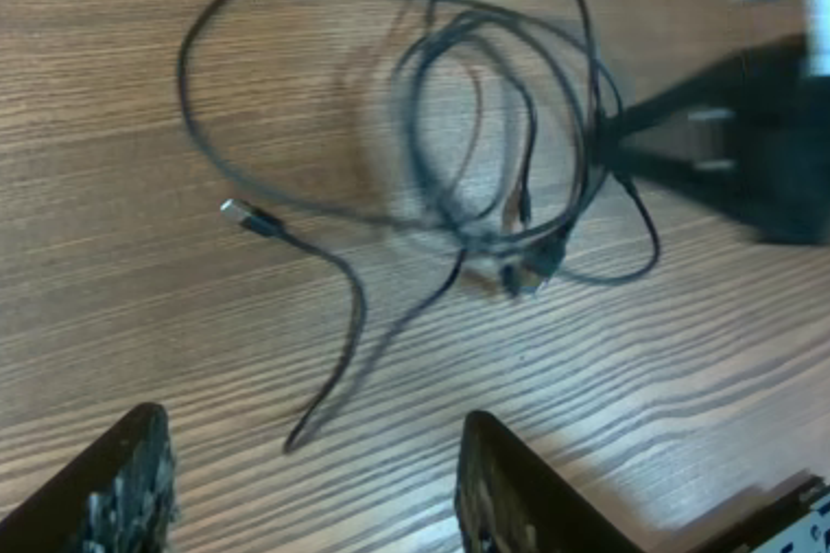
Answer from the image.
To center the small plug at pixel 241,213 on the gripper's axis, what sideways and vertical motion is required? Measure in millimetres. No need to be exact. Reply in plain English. Go 41 millimetres to the left and 95 millimetres down.
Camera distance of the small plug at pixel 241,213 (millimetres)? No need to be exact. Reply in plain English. Around 359 millimetres.
